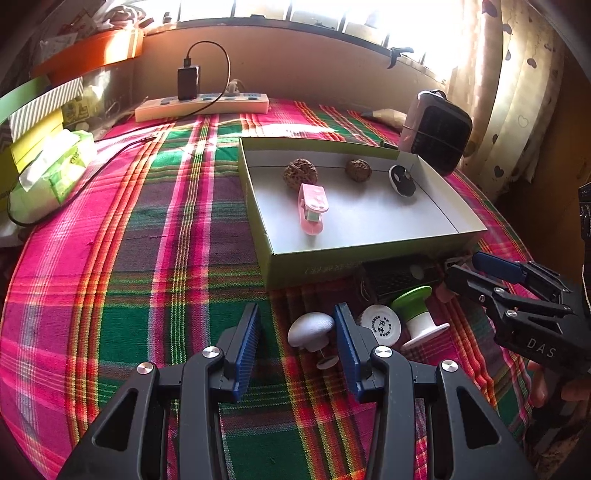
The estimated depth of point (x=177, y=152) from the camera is 22.7 centimetres.
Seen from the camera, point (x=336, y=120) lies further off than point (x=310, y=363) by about 29.5 centimetres.
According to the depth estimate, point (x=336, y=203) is 20.7 centimetres from the camera.
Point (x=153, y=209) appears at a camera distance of 16.4 centimetres.
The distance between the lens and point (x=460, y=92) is 37.8 centimetres.
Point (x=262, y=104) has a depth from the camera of 34.3 centimetres.
